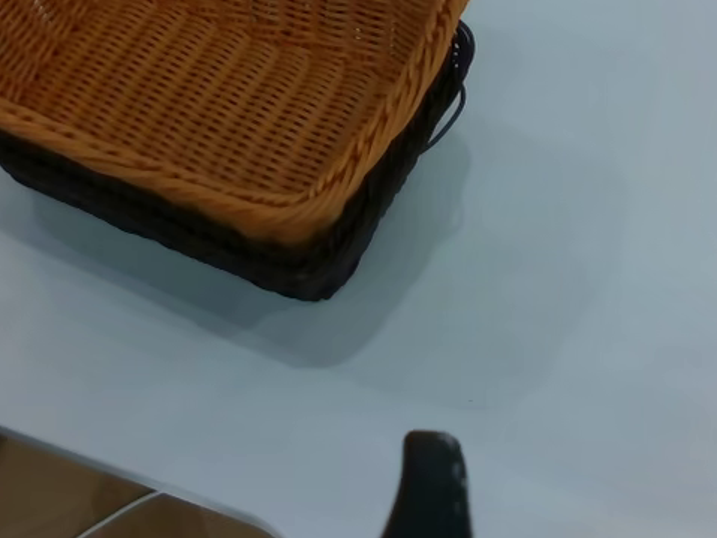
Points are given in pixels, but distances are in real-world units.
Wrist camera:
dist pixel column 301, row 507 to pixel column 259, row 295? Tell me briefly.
12.9 centimetres

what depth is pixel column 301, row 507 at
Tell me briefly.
About 47.5 centimetres from the camera.

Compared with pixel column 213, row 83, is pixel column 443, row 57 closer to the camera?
yes

